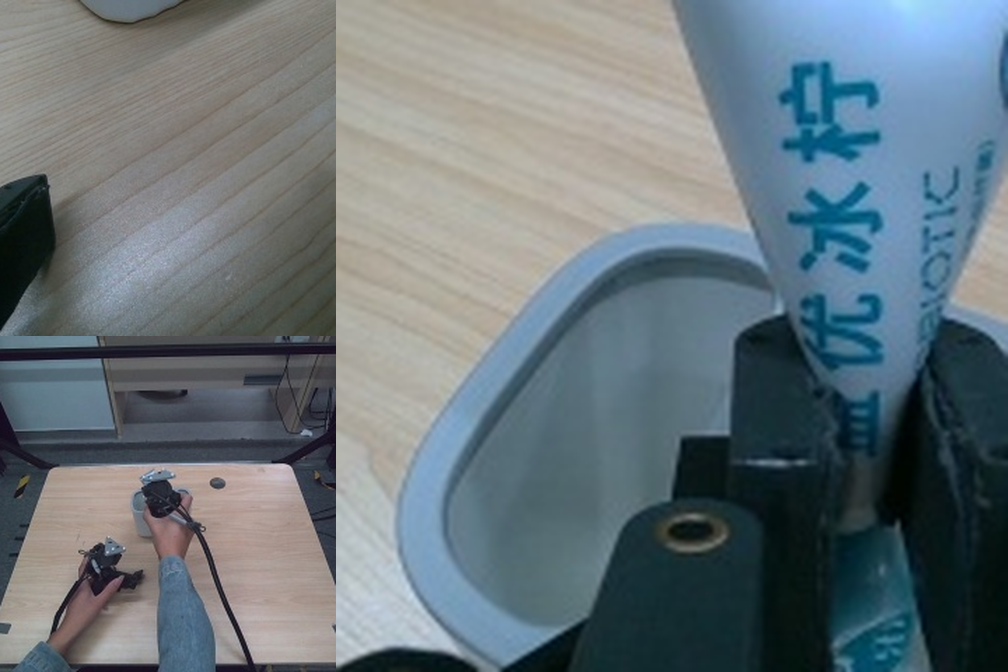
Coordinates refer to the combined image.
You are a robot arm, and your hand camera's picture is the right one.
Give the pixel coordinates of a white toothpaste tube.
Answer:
(876,84)

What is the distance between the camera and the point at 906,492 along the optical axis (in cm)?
9.3

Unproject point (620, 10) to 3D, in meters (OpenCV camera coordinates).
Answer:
(-0.021, -0.137, 0.382)

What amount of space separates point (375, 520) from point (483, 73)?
7.43 inches

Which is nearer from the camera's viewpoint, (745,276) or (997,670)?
(997,670)

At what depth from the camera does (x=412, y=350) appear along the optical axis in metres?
0.279

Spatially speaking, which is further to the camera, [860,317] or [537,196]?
[537,196]

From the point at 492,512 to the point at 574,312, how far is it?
3.4 cm

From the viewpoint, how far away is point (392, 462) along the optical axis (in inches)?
10.05

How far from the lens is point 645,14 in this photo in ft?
1.249

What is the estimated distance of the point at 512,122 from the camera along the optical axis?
1.119 feet

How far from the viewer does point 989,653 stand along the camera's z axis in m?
0.076

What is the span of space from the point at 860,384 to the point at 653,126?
26.6cm

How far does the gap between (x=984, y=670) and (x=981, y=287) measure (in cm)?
22.8

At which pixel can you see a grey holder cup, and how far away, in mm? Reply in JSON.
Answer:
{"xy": [504, 395], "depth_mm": 138}

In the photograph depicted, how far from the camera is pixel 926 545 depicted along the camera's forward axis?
0.085 m

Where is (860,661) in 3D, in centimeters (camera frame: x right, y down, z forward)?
(2.0, 3.5, 9.5)

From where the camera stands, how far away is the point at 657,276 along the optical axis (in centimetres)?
15.4

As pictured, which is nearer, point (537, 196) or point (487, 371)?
point (487, 371)
